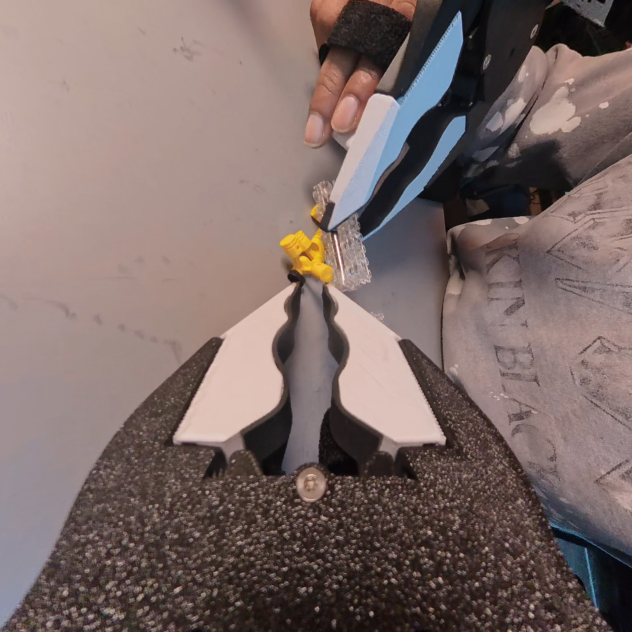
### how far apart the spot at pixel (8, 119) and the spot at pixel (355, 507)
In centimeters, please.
15.7 centimeters

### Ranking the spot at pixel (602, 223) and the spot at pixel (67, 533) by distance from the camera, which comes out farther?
the spot at pixel (602, 223)

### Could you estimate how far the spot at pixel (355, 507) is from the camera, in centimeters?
4.9 centimeters

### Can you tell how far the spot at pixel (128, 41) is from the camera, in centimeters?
11.9 centimeters

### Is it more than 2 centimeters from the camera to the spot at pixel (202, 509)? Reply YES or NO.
YES

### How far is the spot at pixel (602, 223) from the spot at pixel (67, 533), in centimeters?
36.7 centimeters

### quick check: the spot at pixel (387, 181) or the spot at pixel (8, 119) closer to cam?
the spot at pixel (8, 119)

